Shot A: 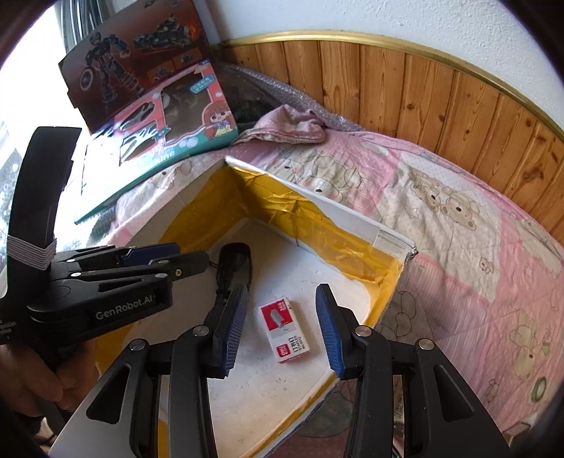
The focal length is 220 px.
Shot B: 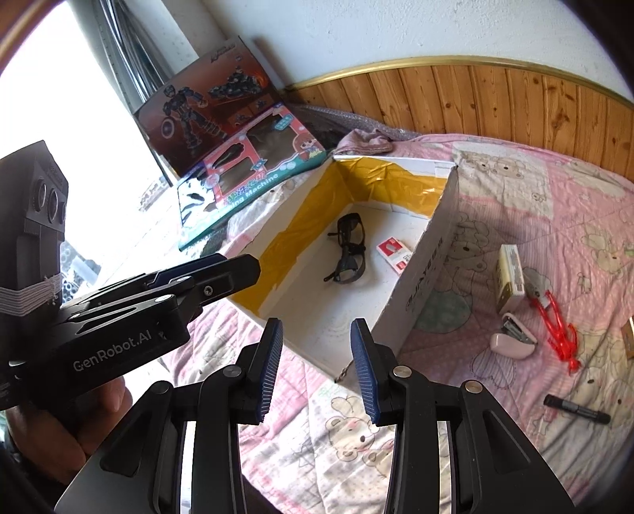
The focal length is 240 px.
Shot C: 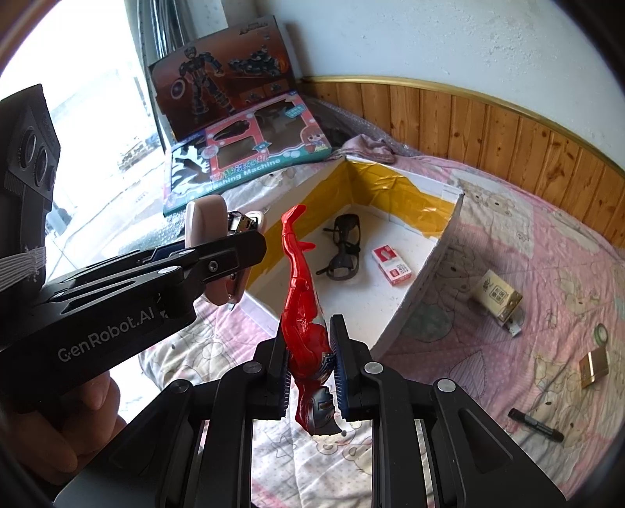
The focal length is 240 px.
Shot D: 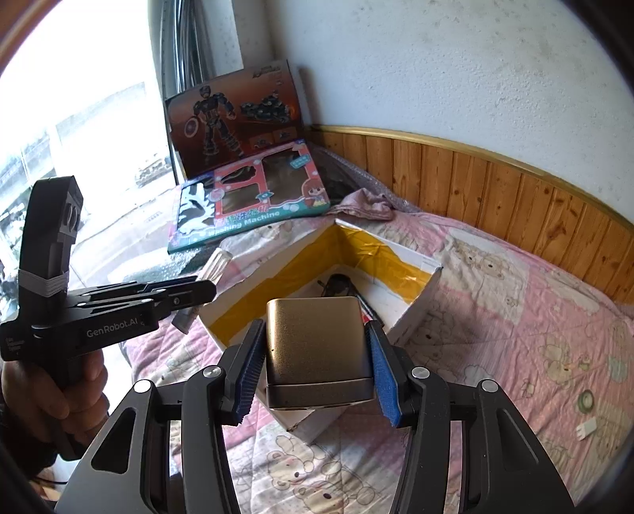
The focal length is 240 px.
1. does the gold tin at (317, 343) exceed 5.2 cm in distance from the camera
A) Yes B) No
A
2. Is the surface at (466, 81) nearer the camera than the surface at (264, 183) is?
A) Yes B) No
A
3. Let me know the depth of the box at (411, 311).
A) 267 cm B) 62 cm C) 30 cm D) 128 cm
C
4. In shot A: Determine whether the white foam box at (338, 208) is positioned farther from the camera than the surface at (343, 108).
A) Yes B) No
B
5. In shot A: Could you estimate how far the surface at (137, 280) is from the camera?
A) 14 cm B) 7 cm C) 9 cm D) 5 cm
C
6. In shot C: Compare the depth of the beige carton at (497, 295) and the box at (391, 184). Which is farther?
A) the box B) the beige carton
A
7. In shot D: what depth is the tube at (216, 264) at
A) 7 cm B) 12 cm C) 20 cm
C
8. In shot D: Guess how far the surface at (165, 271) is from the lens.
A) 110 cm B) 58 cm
B
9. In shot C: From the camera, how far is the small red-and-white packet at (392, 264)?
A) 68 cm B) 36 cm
B
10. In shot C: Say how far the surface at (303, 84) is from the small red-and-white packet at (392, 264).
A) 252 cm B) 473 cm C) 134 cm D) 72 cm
D
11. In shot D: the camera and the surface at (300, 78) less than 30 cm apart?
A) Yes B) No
B
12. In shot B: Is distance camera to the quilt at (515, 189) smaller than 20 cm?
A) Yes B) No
B
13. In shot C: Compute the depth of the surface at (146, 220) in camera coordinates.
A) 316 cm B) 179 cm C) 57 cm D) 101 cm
C
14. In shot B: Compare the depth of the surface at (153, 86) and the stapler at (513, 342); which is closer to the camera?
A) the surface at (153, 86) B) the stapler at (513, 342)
B
